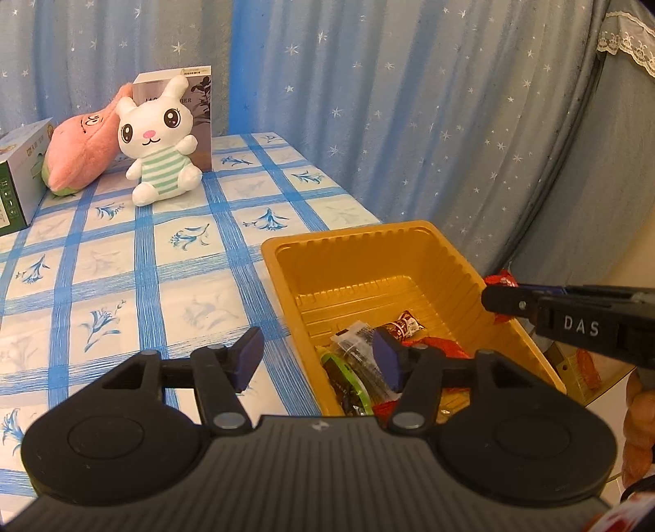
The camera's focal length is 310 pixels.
In the comparison between the spot at pixel 312,96 and the spot at pixel 332,201, the closer to the camera is the spot at pixel 332,201.
The real-world distance between the spot at pixel 332,201 and the spot at pixel 229,184 is approximately 17.4 cm.
In this photo, of the spot at pixel 426,19 and the spot at pixel 464,113, the more distant one is the spot at pixel 464,113.
The photo places the spot at pixel 229,184 at a depth of 49.0 cm.
